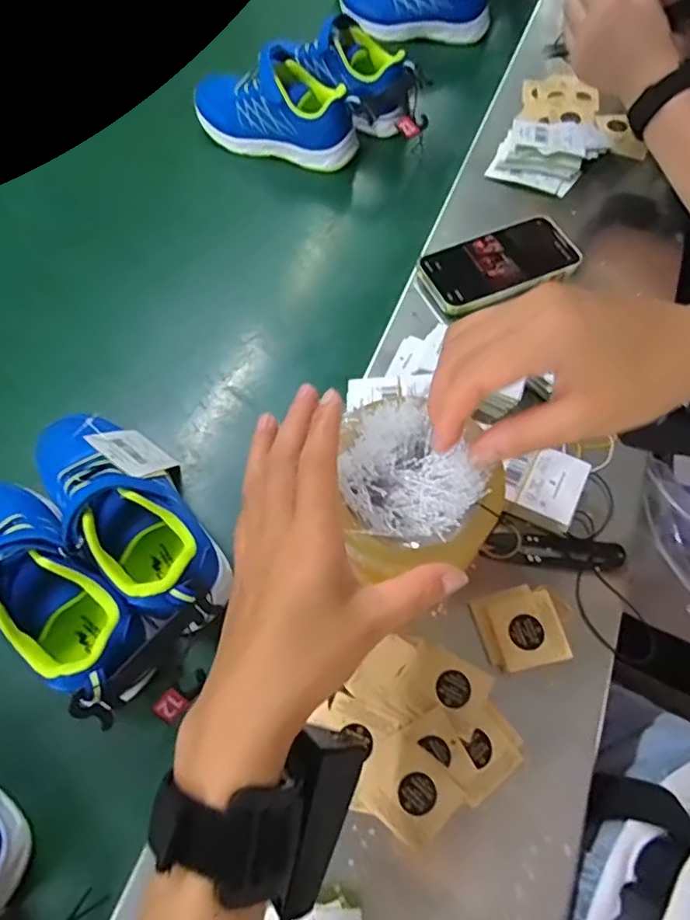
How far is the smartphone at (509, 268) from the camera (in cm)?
53.0
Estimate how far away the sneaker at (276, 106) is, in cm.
63.8
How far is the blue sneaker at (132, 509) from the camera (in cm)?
40.4
